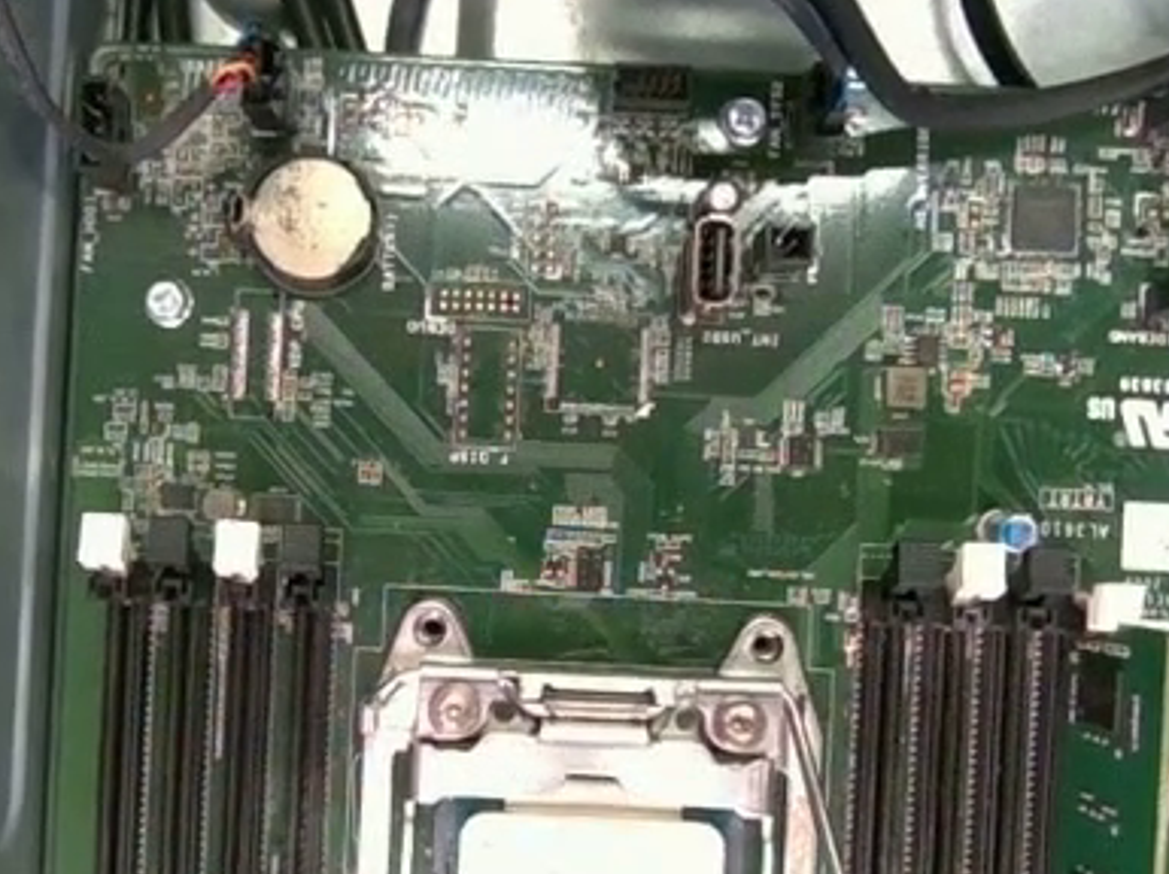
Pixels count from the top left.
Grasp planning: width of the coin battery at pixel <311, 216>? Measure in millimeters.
20 mm wide.
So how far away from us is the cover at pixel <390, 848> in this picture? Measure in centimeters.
19.8 cm or so.
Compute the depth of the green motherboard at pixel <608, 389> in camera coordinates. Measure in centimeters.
The green motherboard at pixel <608, 389> sits about 20.2 cm away.
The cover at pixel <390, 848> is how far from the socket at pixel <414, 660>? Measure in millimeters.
About 31 mm, straight-line.
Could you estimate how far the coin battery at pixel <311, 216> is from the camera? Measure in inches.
Approximately 7.7 in.
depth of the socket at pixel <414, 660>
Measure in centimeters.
Looks like 19.9 cm.
